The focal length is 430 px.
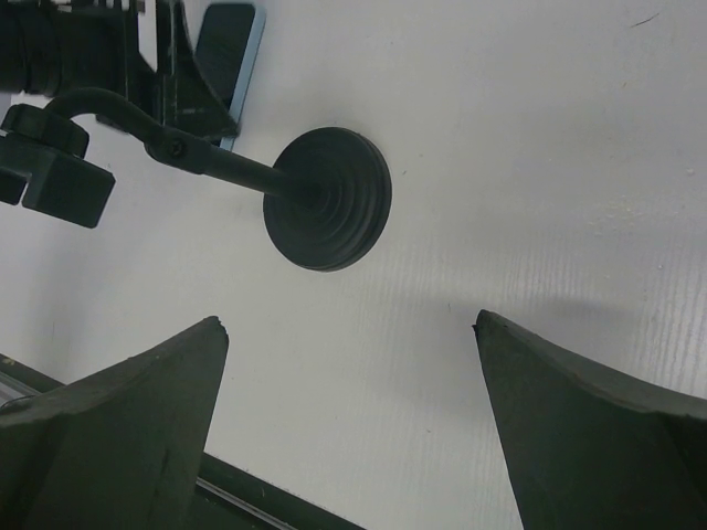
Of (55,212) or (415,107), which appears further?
(415,107)

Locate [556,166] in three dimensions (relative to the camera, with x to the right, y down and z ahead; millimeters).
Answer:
(122, -63, 259)

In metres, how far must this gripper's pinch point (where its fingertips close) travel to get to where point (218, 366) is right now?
0.046

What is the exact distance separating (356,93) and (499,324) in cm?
26.2

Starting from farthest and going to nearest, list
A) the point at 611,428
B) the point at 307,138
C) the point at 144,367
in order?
the point at 307,138 > the point at 144,367 > the point at 611,428

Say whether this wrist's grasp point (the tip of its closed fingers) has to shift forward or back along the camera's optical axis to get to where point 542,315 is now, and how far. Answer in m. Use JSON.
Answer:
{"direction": "forward", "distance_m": 0.109}

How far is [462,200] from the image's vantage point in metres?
0.287

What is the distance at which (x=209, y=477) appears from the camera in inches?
15.59

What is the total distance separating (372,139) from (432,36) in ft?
0.269

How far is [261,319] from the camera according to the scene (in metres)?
0.371

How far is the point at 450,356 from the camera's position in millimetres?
285

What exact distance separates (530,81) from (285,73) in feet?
0.679

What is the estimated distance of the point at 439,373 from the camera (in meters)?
0.288

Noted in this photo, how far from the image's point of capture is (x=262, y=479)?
363 millimetres

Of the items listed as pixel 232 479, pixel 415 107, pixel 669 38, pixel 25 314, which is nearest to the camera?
pixel 669 38

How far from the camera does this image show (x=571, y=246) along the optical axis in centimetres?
25.2

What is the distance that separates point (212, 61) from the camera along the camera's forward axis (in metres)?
0.404

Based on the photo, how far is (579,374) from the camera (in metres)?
0.089

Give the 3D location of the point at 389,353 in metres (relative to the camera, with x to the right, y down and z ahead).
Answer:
(0.025, 0.059, 0.308)

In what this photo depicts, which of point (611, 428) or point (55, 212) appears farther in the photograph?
point (55, 212)

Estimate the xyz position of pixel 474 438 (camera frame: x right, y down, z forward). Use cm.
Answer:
(7.6, 10.7, 27.4)

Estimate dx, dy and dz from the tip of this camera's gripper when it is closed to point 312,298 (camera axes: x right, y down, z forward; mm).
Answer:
(-33, 5, 196)

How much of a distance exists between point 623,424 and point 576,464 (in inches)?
0.80

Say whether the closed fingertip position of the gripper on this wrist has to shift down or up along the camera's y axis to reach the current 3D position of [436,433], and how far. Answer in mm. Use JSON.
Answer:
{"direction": "down", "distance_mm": 91}

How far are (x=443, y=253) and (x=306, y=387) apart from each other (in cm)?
15.2

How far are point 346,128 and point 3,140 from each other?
0.226 m
